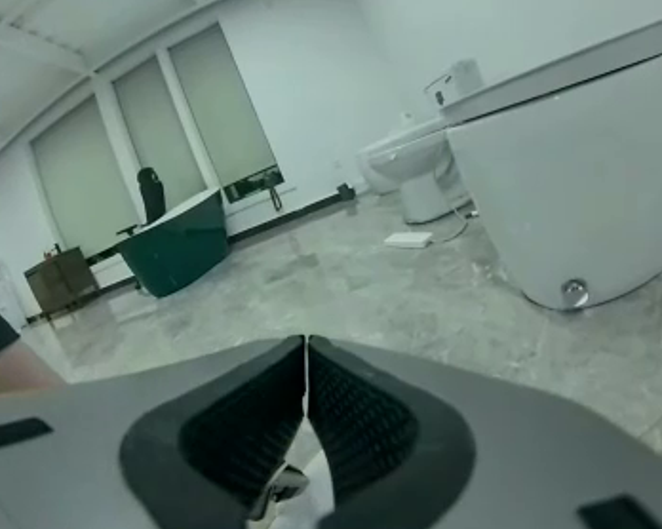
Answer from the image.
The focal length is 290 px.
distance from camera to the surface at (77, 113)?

244.9 centimeters

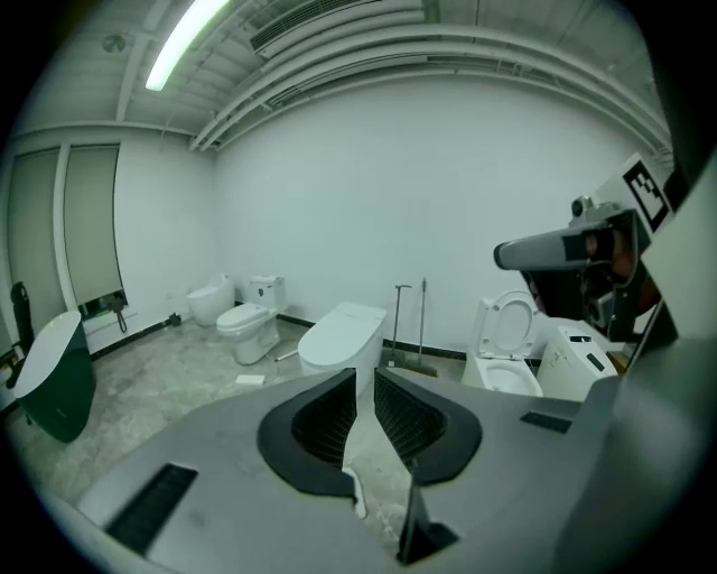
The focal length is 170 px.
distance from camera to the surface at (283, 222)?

161.8 centimeters

